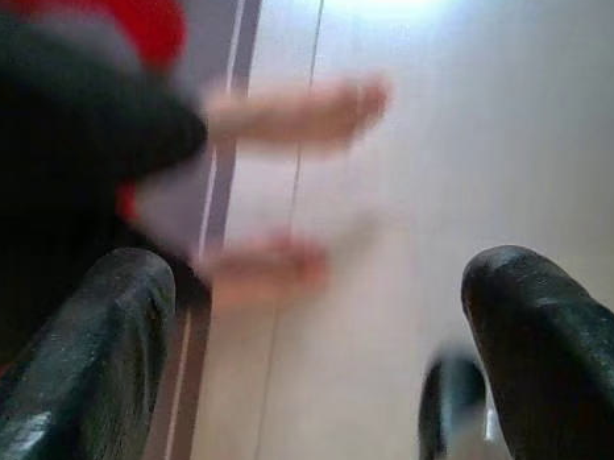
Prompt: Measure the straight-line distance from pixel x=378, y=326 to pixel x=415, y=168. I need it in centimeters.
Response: 20 cm.

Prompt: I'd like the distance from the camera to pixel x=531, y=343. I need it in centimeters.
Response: 8 cm.

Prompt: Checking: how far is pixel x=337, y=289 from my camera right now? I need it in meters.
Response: 0.65 m.

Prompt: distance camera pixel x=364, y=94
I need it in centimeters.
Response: 57 cm.

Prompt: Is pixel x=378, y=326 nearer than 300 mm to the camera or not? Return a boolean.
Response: False

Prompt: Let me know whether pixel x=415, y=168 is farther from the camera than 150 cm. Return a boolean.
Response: False

